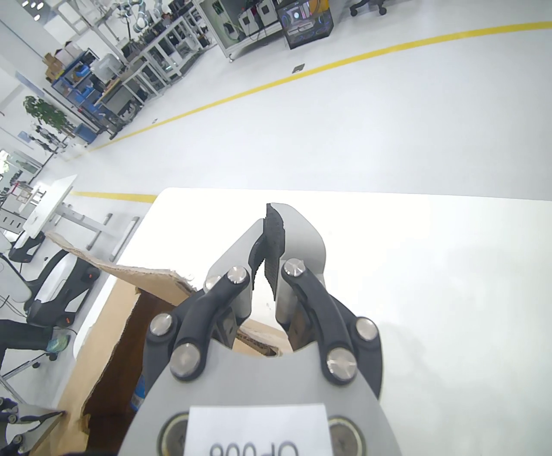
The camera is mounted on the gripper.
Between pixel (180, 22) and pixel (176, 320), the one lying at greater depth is pixel (180, 22).
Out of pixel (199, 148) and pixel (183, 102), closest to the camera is pixel (199, 148).
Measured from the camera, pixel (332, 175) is 1.2 m away.
